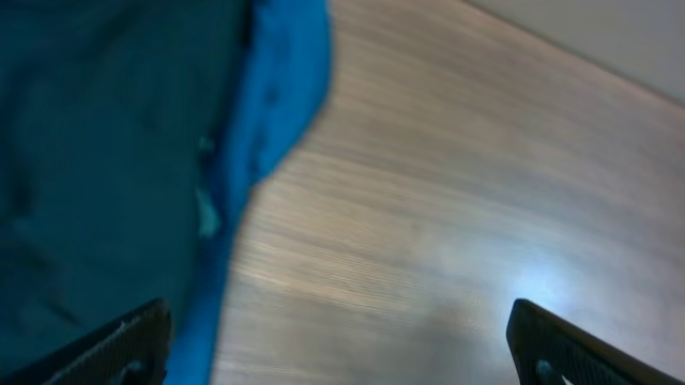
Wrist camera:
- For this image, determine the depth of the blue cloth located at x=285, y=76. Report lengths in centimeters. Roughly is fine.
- about 32 centimetres
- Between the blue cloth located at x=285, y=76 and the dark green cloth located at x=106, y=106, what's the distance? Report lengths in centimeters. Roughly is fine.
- about 15 centimetres
